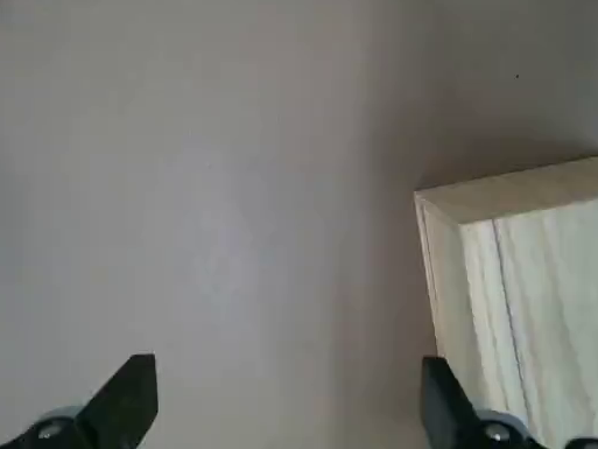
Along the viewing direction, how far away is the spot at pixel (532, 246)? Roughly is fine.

38 centimetres

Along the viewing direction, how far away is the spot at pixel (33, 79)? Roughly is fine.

56 centimetres

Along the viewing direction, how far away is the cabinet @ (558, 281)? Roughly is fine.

38 centimetres

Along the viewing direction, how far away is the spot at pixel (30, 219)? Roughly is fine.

59 centimetres

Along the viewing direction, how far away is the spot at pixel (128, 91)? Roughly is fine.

56 centimetres

